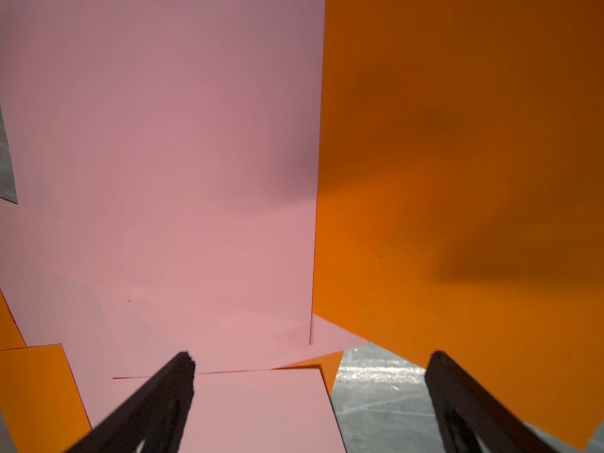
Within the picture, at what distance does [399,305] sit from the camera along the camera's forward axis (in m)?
0.132

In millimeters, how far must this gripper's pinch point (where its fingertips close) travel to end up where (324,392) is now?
79

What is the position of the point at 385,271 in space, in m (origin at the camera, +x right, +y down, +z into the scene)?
(0.044, 0.022, 0.132)

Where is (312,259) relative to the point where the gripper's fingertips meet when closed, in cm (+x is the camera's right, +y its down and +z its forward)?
(0.2, -3.1, 5.0)

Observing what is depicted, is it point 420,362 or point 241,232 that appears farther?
point 241,232

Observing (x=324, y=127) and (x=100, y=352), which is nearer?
(x=324, y=127)

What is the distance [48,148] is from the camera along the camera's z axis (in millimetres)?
222

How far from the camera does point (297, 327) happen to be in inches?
6.24

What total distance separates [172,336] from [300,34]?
213 millimetres

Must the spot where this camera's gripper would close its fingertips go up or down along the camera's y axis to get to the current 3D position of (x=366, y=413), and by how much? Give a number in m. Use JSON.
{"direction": "down", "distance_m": 0.054}

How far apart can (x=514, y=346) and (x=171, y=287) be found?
211 mm

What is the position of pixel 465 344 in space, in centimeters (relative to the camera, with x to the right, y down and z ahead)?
(8.1, 5.4, 12.3)

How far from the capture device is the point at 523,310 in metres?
0.111

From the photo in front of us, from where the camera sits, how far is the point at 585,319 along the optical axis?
0.103 meters

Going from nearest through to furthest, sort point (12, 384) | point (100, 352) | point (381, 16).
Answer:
1. point (381, 16)
2. point (100, 352)
3. point (12, 384)

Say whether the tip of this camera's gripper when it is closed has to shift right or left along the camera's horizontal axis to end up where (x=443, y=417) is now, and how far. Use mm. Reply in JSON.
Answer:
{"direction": "right", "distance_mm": 44}

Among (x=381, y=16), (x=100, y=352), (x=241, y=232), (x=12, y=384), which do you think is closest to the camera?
(x=381, y=16)

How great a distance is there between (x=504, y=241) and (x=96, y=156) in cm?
27.0

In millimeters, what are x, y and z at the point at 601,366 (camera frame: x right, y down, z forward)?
(127, 55, 104)

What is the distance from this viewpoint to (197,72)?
0.153 m

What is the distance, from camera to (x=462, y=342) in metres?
0.123

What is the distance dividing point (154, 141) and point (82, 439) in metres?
0.159

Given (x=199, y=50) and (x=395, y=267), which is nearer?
(x=395, y=267)

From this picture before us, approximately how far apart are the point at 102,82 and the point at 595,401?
1.070 feet

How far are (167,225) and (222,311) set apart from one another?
0.069m

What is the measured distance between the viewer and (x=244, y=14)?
0.136 m

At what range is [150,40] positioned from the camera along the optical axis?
6.38 inches
